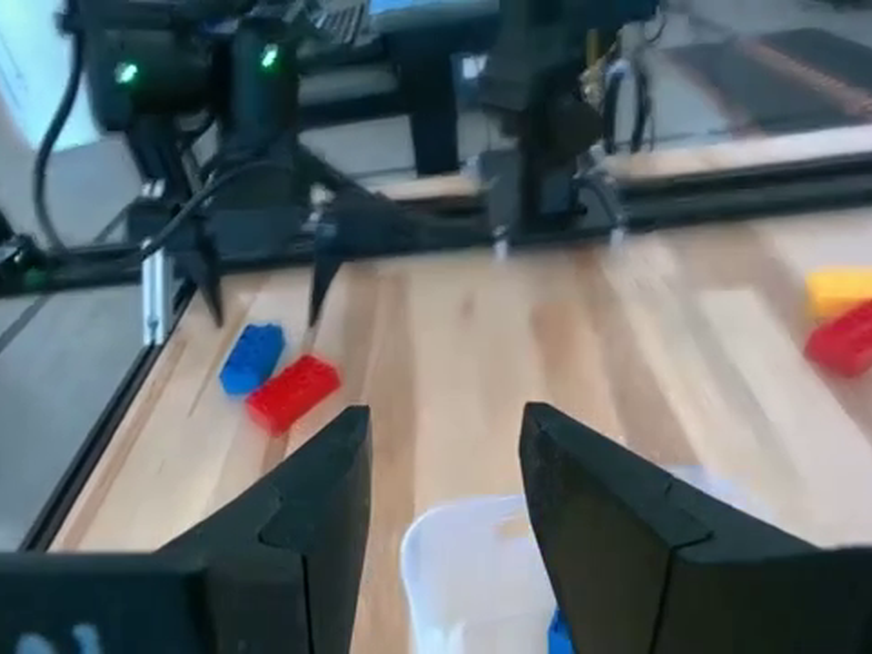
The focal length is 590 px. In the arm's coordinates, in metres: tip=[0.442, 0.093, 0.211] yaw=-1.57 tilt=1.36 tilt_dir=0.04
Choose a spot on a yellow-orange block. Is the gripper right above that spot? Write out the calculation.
Yellow-orange block: at (842, 287)
Where the gripper would land: below the image
Error right in the image ≈ 0.282 m
Error up in the image ≈ 0.284 m
Image right, in the arm's axes = (cos(yaw), sin(yaw)) = (cos(-1.57), sin(-1.57)) = (0.001, -1.000)
Image up, in the arm's axes = (-sin(yaw), cos(yaw)) = (1.000, 0.001)
Move = error right × image right + error up × image up = 0.282 × (0.001, -1.000) + 0.284 × (1.000, 0.001) = (0.284, -0.282) m
Target = tip + move = (0.442, 0.093) + (0.284, -0.282) = (0.726, -0.189) m
Length of the move = √(0.284² + (-0.282)²) = 0.400 m
Lined up (within 0.02 m)? 0.400 ≥ 0.02, so no
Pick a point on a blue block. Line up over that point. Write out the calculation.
Blue block: at (247, 369)
Where the gripper would land: below the image
Error right in the image ≈ -0.153 m
Error up in the image ≈ 0.277 m
Image right, in the arm's axes = (cos(yaw), sin(yaw)) = (cos(-1.57), sin(-1.57)) = (0.001, -1.000)
Image up, in the arm's axes = (-sin(yaw), cos(yaw)) = (1.000, 0.001)
Move = error right × image right + error up × image up = -0.153 × (0.001, -1.000) + 0.277 × (1.000, 0.001) = (0.277, 0.153) m
Target = tip + move = (0.442, 0.093) + (0.277, 0.153) = (0.719, 0.246) m
Length of the move = √(0.277² + 0.153²) = 0.316 m
Lined up to begin with (within 0.02 m)? 0.316 ≥ 0.02, so no
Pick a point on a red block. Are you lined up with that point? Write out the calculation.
Red block: at (297, 389)
Where the gripper would land: below the image
Error right in the image ≈ -0.111 m
Error up in the image ≈ 0.249 m
Image right, in the arm's axes = (cos(yaw), sin(yaw)) = (cos(-1.57), sin(-1.57)) = (0.001, -1.000)
Image up, in the arm's axes = (-sin(yaw), cos(yaw)) = (1.000, 0.001)
Move = error right × image right + error up × image up = -0.111 × (0.001, -1.000) + 0.249 × (1.000, 0.001) = (0.249, 0.111) m
Target = tip + move = (0.442, 0.093) + (0.249, 0.111) = (0.691, 0.204) m
Length of the move = √(0.249² + 0.111²) = 0.273 m
Lined up (within 0.02 m)? 0.273 ≥ 0.02, so no
